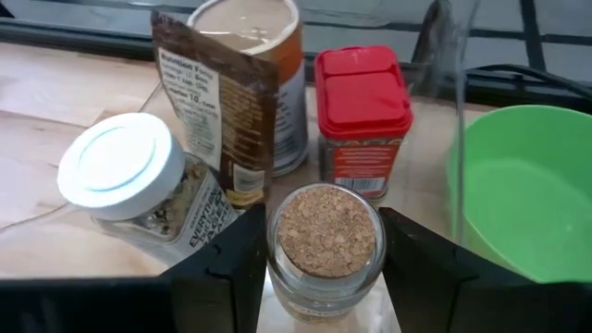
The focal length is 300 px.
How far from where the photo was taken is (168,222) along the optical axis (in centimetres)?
12.6

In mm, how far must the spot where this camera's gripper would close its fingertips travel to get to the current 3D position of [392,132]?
69

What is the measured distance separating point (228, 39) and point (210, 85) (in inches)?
0.94

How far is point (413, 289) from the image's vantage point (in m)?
0.076

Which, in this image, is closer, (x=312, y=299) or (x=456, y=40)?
(x=312, y=299)

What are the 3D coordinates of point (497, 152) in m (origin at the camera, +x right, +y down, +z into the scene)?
(0.147, -0.012, 0.219)

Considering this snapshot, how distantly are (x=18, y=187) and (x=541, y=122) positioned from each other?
0.406 metres

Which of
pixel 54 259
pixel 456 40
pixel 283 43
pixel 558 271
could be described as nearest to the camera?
pixel 283 43

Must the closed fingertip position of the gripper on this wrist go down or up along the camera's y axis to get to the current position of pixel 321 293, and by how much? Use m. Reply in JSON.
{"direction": "down", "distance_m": 0.018}

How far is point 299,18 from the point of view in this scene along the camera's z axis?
14.9 cm

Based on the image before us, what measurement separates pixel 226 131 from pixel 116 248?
0.134 metres

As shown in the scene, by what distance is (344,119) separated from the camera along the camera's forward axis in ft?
0.496

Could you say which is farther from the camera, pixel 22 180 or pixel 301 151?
pixel 22 180

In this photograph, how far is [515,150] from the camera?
216mm

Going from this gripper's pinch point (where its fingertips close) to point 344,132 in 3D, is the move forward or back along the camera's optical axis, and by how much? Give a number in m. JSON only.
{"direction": "forward", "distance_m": 0.043}

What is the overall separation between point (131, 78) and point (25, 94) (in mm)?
114

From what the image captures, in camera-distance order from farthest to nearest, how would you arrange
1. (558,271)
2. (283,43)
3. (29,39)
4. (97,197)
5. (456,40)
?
(29,39) > (456,40) > (558,271) > (283,43) > (97,197)

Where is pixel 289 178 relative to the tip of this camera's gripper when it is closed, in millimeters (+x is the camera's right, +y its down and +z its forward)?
(-16, -10, 125)

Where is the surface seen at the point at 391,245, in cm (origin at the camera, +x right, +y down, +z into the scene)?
(2.8, 2.3, 8.9)

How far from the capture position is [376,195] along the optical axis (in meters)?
0.210

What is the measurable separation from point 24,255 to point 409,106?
0.283m

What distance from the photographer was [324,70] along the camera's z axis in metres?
0.173

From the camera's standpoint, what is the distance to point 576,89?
0.769ft

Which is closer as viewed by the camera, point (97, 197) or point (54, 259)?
point (97, 197)

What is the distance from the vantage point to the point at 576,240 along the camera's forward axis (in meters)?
0.191

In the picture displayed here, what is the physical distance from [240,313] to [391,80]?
0.140 m

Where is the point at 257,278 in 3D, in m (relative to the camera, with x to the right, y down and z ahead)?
(-0.011, 0.031, 0.083)
